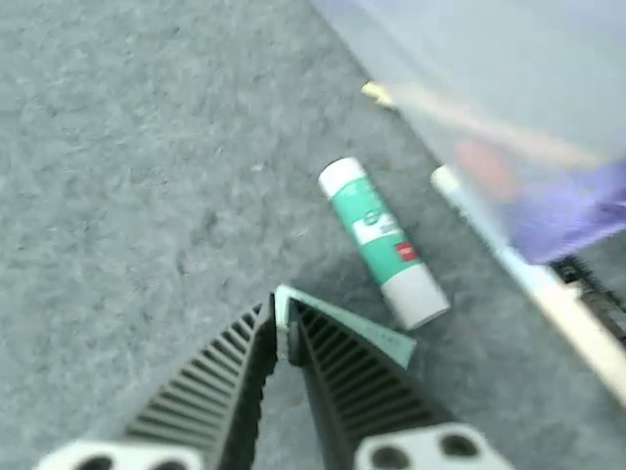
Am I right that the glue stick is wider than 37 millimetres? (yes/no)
No
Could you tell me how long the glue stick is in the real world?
81 millimetres
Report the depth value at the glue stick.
185 millimetres
